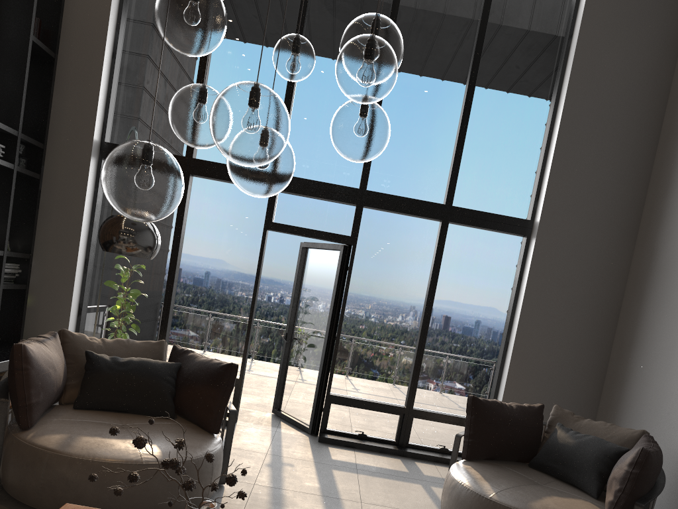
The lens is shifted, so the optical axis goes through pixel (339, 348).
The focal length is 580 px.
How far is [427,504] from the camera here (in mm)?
4521

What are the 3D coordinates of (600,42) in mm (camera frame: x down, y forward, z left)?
(-2839, 5378, -2424)

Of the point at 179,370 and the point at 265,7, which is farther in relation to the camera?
the point at 265,7

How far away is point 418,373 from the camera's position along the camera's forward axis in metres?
5.84

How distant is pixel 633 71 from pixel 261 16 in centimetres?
355

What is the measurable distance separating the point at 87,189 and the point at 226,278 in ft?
4.97

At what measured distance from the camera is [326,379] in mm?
5935

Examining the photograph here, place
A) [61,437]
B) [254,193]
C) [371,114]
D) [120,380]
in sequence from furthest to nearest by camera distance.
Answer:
[120,380], [61,437], [371,114], [254,193]

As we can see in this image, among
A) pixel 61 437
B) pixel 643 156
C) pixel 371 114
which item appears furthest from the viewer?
pixel 643 156

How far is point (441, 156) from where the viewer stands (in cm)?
573

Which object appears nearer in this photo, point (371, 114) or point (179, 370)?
point (371, 114)

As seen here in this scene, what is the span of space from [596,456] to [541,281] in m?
2.06

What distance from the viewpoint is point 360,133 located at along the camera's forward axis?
2170 millimetres

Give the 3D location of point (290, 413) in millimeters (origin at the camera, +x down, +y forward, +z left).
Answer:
(709, 6399, 537)

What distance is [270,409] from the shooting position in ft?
22.3

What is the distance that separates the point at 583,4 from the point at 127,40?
170 inches

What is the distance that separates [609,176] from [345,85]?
4670 mm

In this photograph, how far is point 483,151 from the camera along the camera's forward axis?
18.8ft

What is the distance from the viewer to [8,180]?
498 centimetres

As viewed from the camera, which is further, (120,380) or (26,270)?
(26,270)

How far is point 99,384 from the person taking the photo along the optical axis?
3.94 metres

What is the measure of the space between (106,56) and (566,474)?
5.40 meters

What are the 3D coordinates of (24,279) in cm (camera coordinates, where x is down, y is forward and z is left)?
(-66, 551, 299)
